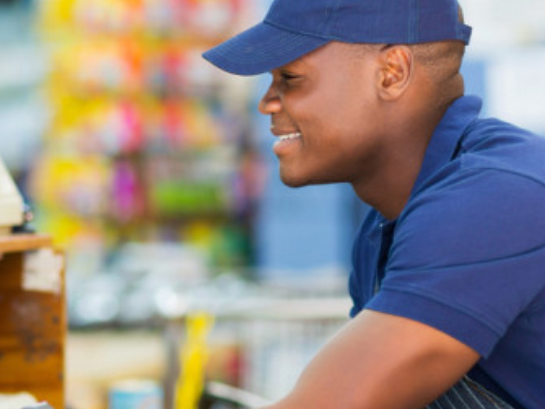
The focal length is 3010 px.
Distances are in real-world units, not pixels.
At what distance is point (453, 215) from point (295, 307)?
494cm

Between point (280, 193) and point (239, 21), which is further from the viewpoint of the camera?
point (239, 21)

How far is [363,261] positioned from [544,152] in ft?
2.49

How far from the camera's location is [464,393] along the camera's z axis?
399cm

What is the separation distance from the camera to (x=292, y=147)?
14.0 feet

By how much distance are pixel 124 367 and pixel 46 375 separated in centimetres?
618

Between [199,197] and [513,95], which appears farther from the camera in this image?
[199,197]

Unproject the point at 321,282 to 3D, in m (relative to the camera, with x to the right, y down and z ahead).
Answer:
(0.19, 0.31, 11.92)

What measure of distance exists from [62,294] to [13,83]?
664 inches

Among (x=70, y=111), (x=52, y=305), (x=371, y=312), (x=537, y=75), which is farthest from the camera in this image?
(x=70, y=111)

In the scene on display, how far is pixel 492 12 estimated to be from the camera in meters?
12.0

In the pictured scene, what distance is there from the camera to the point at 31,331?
5.69m

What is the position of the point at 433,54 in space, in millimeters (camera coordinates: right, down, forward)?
(221, -205, 4148)

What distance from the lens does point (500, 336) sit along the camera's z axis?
143 inches

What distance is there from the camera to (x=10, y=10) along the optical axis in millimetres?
29133

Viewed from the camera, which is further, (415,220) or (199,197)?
(199,197)

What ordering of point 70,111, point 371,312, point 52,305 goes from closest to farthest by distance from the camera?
1. point 371,312
2. point 52,305
3. point 70,111

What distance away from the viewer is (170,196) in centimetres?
1496

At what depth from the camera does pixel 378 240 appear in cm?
446

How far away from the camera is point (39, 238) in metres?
5.49

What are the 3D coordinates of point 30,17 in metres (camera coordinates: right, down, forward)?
(-2.14, -1.65, 26.52)

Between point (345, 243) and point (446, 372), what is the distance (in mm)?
9339

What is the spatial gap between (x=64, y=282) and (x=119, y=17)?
30.6 ft
